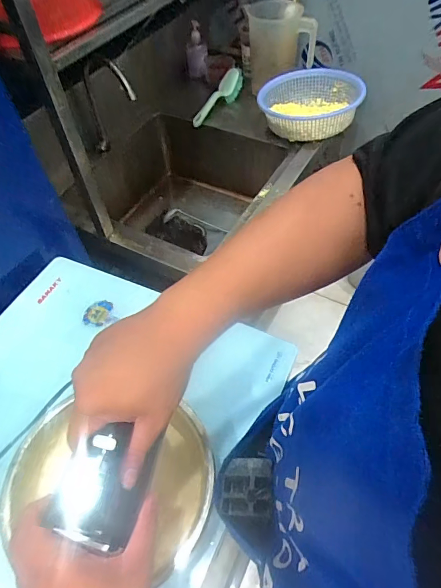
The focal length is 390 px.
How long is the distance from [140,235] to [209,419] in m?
0.531

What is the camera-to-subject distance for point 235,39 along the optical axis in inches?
53.24

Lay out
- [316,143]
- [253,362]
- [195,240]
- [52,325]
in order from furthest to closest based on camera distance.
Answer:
[195,240]
[316,143]
[52,325]
[253,362]

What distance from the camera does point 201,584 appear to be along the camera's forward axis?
0.505 meters

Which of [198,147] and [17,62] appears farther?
[198,147]

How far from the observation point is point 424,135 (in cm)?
30.0

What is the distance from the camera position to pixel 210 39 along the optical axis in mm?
1373

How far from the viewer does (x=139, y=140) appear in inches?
50.38

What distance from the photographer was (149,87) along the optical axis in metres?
1.216

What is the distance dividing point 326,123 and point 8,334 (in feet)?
3.094

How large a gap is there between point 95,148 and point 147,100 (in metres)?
0.233

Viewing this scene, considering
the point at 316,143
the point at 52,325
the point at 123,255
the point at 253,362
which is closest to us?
the point at 253,362

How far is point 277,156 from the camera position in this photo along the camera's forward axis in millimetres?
1147

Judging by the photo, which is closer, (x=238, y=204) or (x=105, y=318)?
(x=105, y=318)

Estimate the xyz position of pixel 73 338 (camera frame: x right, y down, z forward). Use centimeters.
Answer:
(-26.1, 7.9, 70.2)

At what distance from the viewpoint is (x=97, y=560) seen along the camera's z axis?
0.314 m

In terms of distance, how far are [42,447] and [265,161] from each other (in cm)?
94.7

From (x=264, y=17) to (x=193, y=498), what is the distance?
4.145 ft

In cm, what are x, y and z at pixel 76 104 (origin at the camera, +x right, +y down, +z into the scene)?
(-38.1, -50.2, 105.9)

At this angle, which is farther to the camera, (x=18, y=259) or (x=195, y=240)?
(x=195, y=240)

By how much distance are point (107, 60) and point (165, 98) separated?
33.3cm

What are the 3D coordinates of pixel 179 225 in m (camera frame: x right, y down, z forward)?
(-0.136, -0.226, 1.306)

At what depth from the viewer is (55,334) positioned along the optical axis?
2.345 feet
